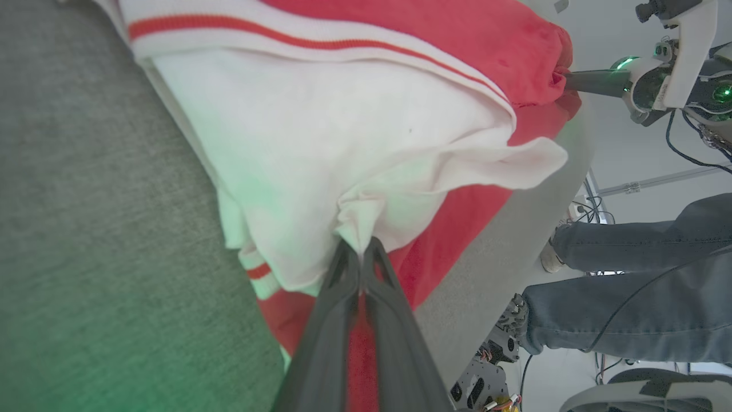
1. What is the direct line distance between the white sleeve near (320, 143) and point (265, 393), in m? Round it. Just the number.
0.09
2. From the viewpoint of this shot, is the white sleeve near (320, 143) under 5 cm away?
nope
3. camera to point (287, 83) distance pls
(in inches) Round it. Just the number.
4
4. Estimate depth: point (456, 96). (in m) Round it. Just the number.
0.17
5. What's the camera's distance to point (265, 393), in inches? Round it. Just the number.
4
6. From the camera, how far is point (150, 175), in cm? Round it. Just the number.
8
